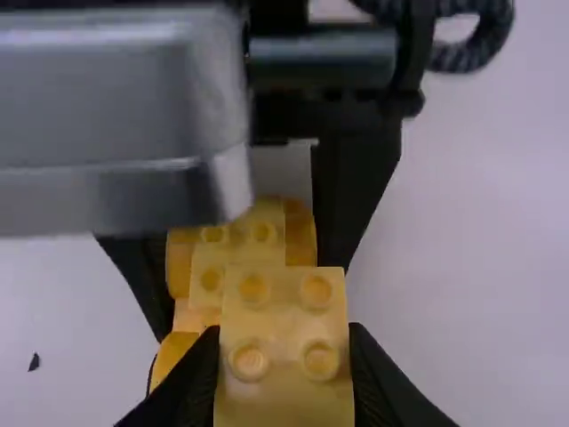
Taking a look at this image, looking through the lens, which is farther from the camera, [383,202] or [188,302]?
[383,202]

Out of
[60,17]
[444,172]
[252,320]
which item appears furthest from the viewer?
[444,172]

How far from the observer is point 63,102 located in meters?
0.038

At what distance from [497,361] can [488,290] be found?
3.0 centimetres

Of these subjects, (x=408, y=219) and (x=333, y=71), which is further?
(x=408, y=219)

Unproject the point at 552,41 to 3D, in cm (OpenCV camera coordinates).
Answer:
(17.2, -11.3, 22.2)

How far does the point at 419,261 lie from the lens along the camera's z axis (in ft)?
0.537

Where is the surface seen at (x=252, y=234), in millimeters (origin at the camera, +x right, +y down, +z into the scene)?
(-12, 6, 124)

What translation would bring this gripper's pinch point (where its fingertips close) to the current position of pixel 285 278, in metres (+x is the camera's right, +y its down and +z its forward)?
(-0.001, -0.018, 0.001)

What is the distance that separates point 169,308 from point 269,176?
0.082 metres

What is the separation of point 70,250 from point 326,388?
13.8cm

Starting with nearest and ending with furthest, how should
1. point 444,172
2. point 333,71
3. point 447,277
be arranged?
point 333,71 < point 447,277 < point 444,172

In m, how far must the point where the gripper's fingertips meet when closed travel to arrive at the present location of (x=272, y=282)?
0.018

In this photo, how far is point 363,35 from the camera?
68 mm

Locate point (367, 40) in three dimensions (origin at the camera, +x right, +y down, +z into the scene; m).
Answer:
(0.016, -0.035, 0.068)

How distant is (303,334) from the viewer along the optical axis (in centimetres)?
8.8

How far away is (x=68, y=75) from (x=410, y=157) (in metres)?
0.175

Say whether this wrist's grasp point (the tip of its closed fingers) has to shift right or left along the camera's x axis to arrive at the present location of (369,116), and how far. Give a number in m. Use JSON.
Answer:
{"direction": "right", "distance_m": 0.020}

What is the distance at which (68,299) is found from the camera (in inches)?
6.04

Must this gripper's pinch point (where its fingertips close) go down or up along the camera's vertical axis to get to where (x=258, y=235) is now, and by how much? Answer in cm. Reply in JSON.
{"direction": "up", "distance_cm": 2.9}

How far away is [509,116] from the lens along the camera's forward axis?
7.81 inches

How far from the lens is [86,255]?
0.161m

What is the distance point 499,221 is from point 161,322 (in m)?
0.163

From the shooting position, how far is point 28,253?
0.529ft

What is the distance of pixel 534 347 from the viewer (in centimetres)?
15.0

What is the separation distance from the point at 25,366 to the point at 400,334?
15.8cm

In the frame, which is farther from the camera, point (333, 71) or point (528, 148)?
point (528, 148)
